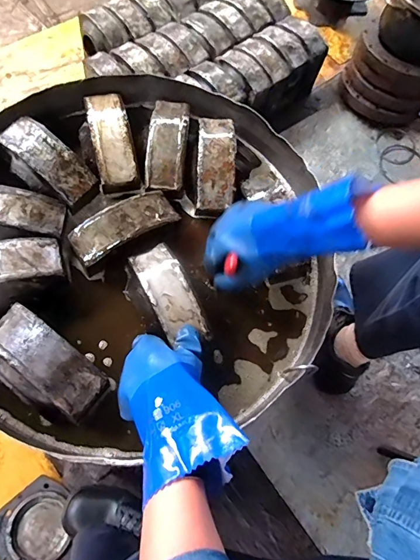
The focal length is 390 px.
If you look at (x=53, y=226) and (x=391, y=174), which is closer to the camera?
(x=53, y=226)

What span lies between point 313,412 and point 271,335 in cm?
38.5

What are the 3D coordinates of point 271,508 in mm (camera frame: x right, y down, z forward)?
(123, 471, 801)

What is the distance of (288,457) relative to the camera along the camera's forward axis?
835 millimetres

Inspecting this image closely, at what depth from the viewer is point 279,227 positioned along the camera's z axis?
1.362 feet

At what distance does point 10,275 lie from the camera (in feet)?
1.587

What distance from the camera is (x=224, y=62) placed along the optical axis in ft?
3.240

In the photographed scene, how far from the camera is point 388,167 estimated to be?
1.130m

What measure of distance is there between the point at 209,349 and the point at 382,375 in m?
0.556

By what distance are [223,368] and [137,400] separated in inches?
6.96

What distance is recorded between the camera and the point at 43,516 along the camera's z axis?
742 millimetres

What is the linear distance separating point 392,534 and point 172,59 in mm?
1021

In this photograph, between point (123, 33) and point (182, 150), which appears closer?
point (182, 150)

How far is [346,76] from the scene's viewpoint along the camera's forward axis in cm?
112.6

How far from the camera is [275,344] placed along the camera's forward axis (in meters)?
0.577

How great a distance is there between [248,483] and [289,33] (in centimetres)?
108.3

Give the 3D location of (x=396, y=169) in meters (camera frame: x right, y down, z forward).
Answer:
(0.518, -0.308, 1.129)

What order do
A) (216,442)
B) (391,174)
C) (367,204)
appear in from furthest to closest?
(391,174) → (367,204) → (216,442)

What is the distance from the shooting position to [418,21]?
96.0cm

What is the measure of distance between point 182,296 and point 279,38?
838 millimetres

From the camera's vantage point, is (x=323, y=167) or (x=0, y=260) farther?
(x=323, y=167)

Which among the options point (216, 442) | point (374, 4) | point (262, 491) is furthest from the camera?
point (374, 4)

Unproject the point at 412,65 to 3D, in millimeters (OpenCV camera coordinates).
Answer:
(503, -536, 1018)
